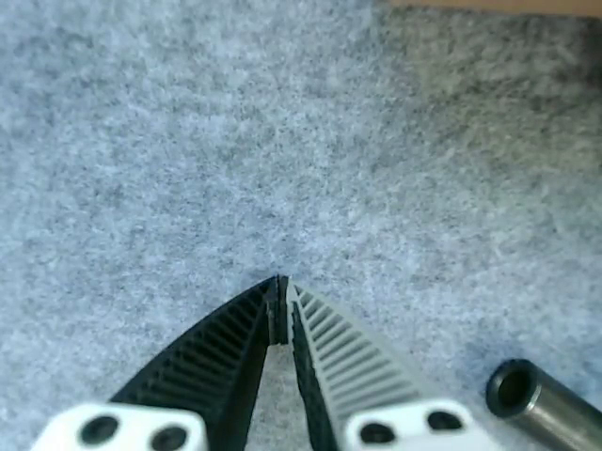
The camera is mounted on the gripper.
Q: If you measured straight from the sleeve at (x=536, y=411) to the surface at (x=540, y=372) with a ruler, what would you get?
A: 1.0cm.
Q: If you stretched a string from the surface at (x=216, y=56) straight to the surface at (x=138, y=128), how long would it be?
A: 2.4cm.
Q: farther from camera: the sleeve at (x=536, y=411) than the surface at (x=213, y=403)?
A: Yes.
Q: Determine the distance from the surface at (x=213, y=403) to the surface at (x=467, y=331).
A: 7.0cm.
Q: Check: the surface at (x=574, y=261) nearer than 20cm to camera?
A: Yes.
